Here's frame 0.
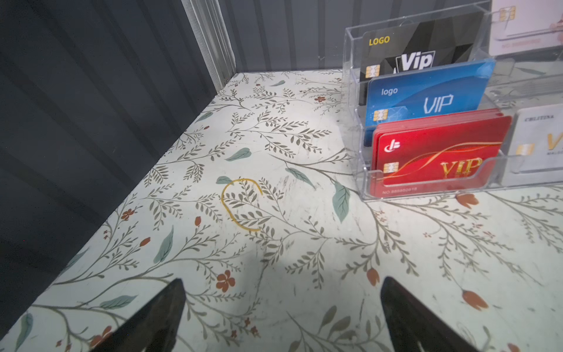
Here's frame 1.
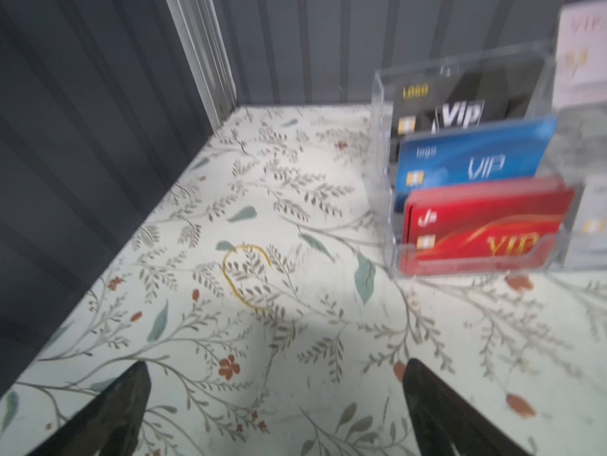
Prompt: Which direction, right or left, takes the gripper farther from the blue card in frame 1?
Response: left

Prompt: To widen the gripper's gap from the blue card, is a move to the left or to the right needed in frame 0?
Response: left

